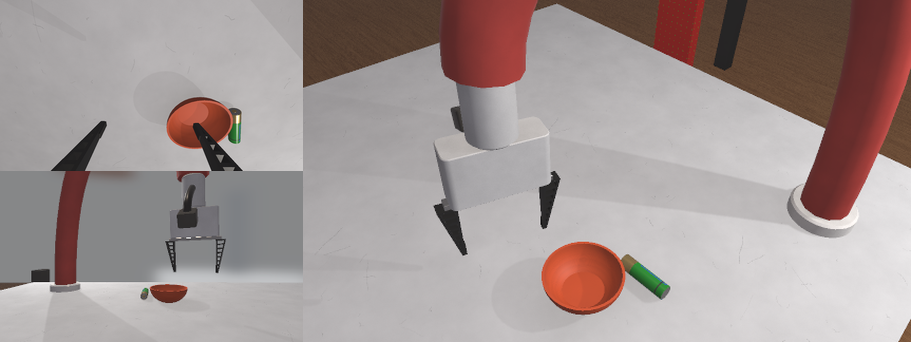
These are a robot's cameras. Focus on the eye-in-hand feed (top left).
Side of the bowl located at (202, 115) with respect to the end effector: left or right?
right
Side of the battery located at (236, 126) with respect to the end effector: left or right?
right
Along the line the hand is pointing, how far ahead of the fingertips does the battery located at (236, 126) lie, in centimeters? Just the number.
5.9
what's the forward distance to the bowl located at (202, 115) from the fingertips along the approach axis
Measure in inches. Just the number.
2.9
